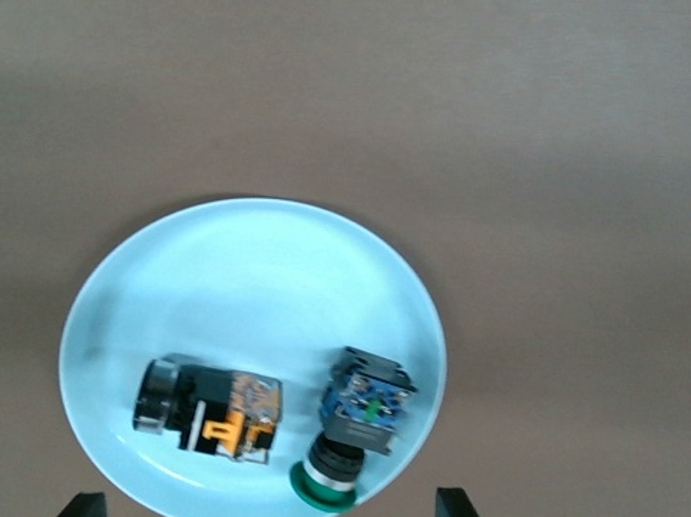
- alignment offset from the gripper's centerline to the pale blue round plate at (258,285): Left 1.5 centimeters; up 5.5 centimeters.
- the component at (224,413) horizontal side vs hand: Left.
- gripper approach offset of the pale blue round plate: 11.1 centimeters.
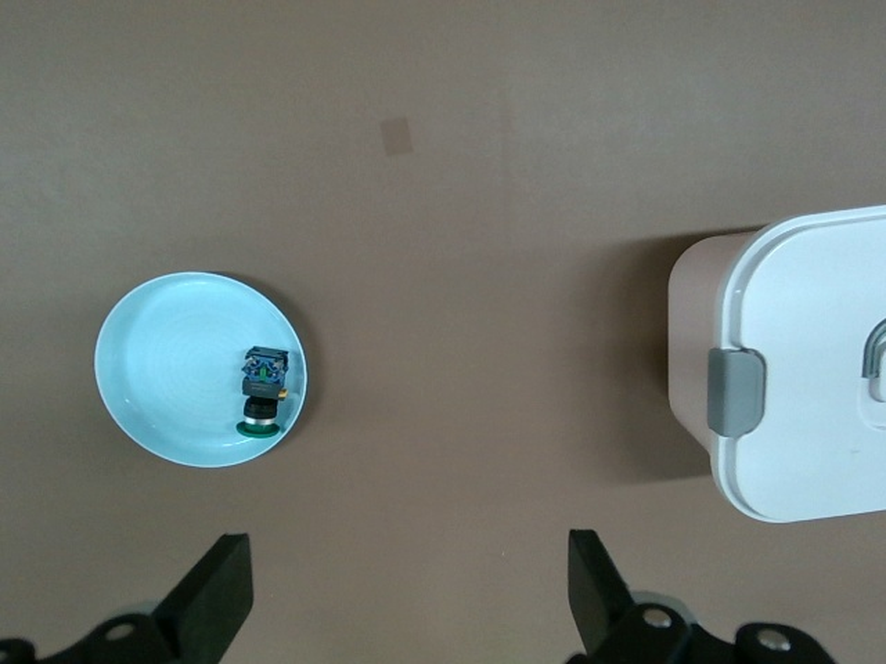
- alignment offset from the gripper's centerline to the light blue plate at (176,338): Left 23.8 centimeters; up 3.3 centimeters.
- gripper approach offset of the light blue plate: 32.8 centimeters.
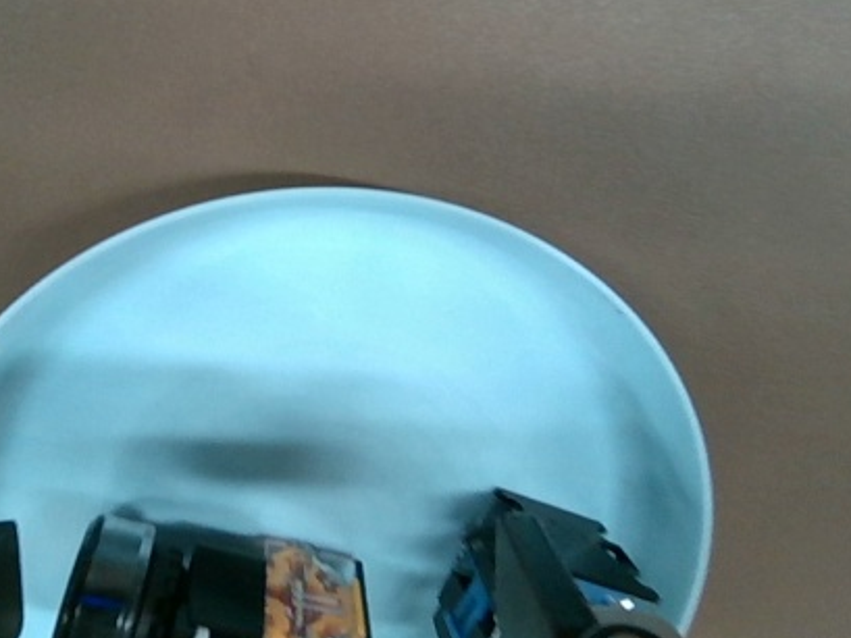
- alignment offset from the gripper's centerline to the component at (250,624): Left 0.3 centimeters; down 2.0 centimeters.
- gripper approach offset of the pale blue round plate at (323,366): 2.6 centimeters.
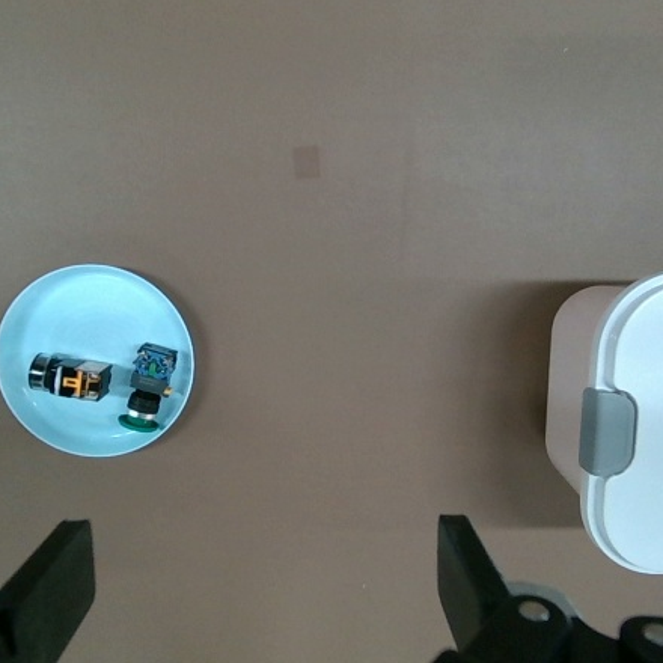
- alignment offset from the gripper's centerline to the pale blue round plate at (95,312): Left 19.1 centimeters; up 2.3 centimeters.
- gripper approach offset of the component at (62,375): 35.9 centimeters.
